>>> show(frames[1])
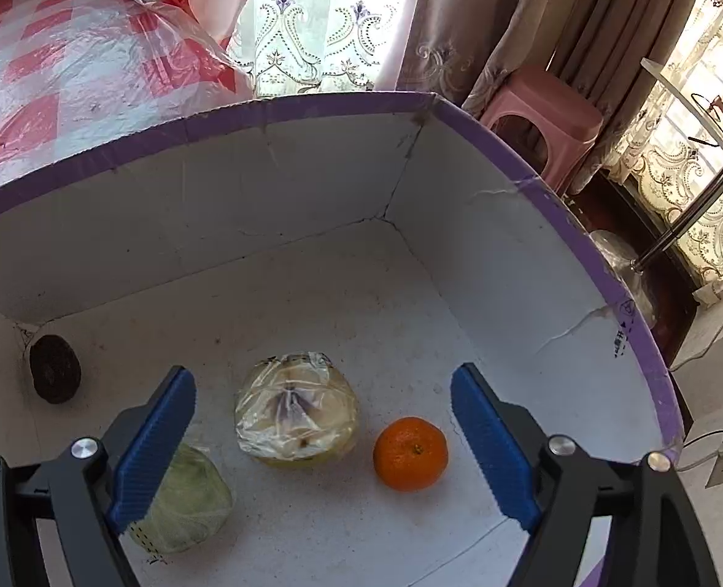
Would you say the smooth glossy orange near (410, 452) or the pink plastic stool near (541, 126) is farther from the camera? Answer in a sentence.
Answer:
Comparing how far the smooth glossy orange near (410, 452) and the pink plastic stool near (541, 126) are from the camera, the farther is the pink plastic stool.
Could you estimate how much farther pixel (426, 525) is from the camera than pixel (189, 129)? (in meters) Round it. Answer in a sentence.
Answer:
With pixel (189, 129) set to zero depth, pixel (426, 525) sits at 0.04 meters.
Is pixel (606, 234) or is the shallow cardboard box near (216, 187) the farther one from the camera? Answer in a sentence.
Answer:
Of the two, pixel (606, 234) and the shallow cardboard box near (216, 187), the farther is pixel (606, 234).
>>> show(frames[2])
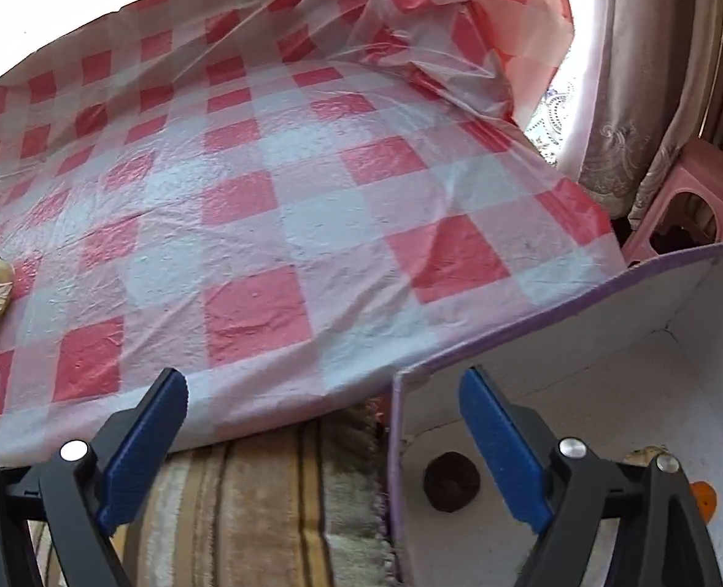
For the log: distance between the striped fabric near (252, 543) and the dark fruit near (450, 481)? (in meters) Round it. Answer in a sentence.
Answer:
Measured in 3D, the distance from the striped fabric near (252, 543) to the dark fruit near (450, 481) is 0.13 meters.
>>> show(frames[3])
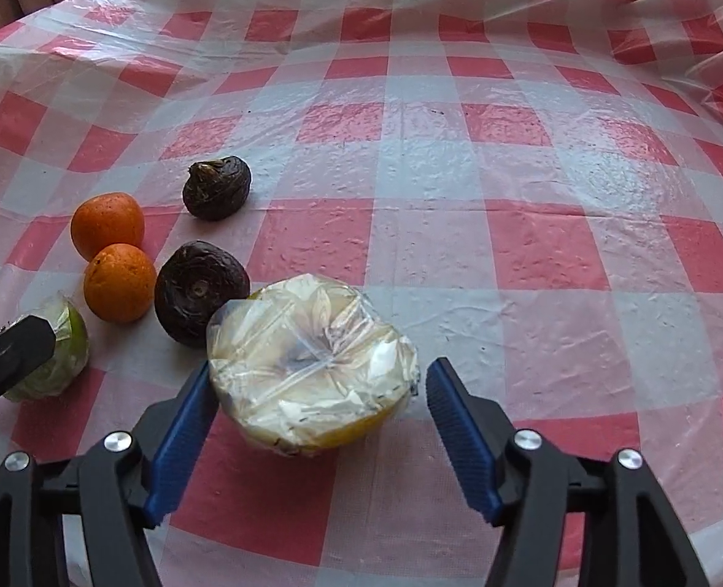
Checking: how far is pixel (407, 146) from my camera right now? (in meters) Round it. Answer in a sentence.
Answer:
From the lens, pixel (407, 146) is about 0.22 meters away.
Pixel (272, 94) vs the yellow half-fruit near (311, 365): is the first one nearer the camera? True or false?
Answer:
false
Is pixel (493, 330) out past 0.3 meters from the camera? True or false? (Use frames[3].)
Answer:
false
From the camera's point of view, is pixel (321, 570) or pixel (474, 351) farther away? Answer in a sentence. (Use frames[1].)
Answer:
Of the pair pixel (474, 351) and pixel (321, 570), the one farther out is pixel (474, 351).
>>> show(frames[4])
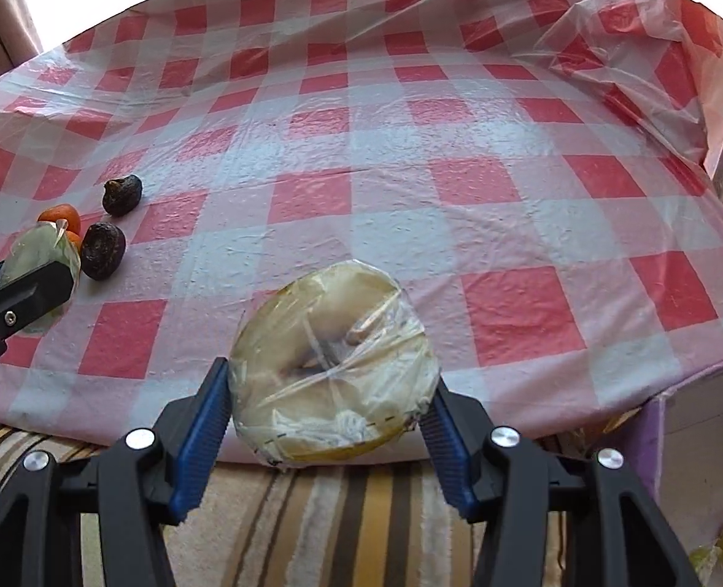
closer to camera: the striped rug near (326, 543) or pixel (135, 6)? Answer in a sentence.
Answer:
Comparing the striped rug near (326, 543) with pixel (135, 6), the nearer to the camera is the striped rug near (326, 543).
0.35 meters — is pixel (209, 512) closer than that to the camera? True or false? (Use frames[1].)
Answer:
true
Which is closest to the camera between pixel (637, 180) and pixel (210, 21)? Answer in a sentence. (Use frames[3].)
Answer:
Measured from the camera, the closer of pixel (637, 180) and pixel (210, 21) is pixel (637, 180).
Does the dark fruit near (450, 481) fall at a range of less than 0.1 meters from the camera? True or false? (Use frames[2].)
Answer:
false
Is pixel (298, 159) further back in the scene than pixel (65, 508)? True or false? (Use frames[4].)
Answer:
true
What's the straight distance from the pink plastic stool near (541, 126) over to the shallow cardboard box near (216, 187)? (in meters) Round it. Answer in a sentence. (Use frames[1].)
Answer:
The distance from the pink plastic stool near (541, 126) to the shallow cardboard box near (216, 187) is 0.89 meters.
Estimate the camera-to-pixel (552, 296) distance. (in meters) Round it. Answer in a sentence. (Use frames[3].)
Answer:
The camera is separated from pixel (552, 296) by 0.15 meters.
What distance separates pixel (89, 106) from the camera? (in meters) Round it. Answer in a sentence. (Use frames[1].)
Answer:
The estimated depth of pixel (89, 106) from the camera is 0.14 meters.
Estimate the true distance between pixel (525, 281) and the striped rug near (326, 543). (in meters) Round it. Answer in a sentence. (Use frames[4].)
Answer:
The segment joining pixel (525, 281) and the striped rug near (326, 543) has a length of 0.16 meters.
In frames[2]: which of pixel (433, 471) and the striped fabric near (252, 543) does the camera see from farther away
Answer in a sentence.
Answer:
Between pixel (433, 471) and the striped fabric near (252, 543), the one lying at greater depth is pixel (433, 471).
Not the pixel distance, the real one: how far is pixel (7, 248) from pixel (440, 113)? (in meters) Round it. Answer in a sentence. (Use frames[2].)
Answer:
The segment joining pixel (7, 248) and pixel (440, 113) has a length of 0.47 meters.
